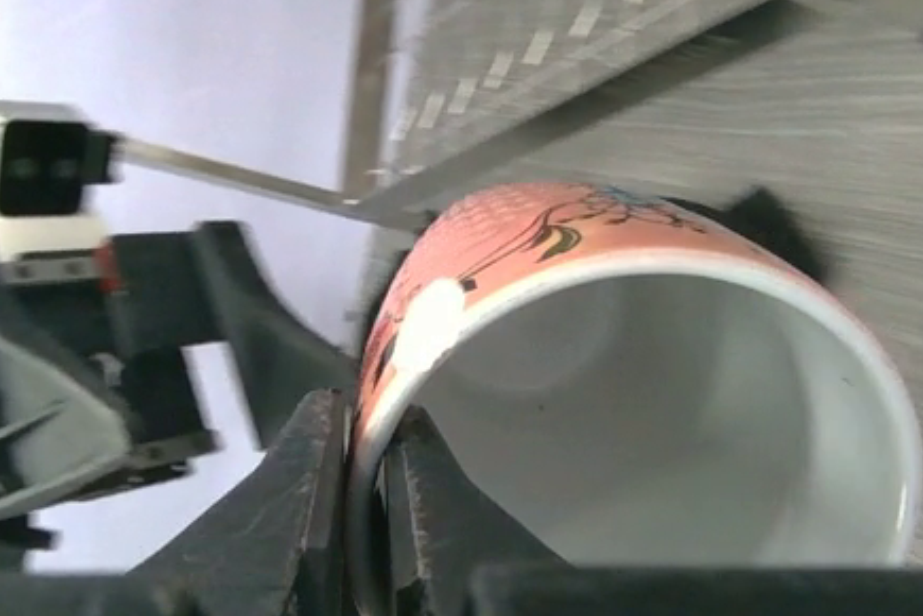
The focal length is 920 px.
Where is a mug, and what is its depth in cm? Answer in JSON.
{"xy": [663, 396], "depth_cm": 16.5}
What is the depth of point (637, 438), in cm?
16.7
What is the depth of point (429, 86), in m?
0.587
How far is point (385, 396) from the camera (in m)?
0.115
